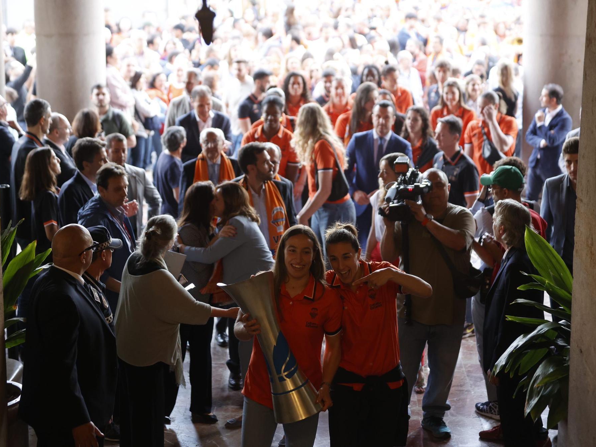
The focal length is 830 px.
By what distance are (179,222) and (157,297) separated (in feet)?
3.92

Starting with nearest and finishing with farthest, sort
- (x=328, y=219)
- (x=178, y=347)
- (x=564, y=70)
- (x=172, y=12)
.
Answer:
1. (x=178, y=347)
2. (x=328, y=219)
3. (x=564, y=70)
4. (x=172, y=12)

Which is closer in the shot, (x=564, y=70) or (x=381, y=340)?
(x=381, y=340)

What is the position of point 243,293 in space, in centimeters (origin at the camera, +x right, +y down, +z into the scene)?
(-26, 33, 393)

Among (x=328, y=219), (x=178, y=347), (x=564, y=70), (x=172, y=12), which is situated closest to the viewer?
(x=178, y=347)

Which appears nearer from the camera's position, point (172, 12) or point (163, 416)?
point (163, 416)

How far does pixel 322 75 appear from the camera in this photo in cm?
1125

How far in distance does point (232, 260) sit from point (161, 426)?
129 cm

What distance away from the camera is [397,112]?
9607 millimetres

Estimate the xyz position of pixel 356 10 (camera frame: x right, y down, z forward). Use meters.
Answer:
(1.63, -5.88, 22.91)

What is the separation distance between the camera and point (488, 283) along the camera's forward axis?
516 centimetres

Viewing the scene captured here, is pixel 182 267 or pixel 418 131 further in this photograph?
pixel 418 131

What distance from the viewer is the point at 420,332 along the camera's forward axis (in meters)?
5.27

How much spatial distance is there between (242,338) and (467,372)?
2.98 meters

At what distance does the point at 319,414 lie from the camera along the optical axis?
5803 mm

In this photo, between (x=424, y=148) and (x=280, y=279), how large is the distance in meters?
4.59

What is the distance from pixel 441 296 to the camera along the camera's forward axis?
5.18 meters

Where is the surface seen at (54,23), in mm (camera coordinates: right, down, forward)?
(-2999, -2460, 10163)

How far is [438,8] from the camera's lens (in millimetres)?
23170

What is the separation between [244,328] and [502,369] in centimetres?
155

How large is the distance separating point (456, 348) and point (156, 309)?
197cm

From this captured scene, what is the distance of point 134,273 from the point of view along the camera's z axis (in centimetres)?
453

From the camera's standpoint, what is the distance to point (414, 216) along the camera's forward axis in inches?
202
